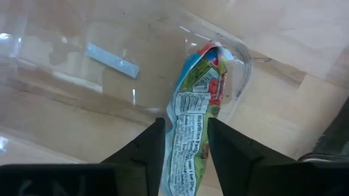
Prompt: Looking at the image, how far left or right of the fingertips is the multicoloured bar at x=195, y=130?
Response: Right: 0.5 centimetres

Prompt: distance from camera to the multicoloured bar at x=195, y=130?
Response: About 12.5 centimetres

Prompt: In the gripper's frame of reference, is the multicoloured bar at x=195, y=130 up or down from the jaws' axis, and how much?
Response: Down: 1.1 centimetres

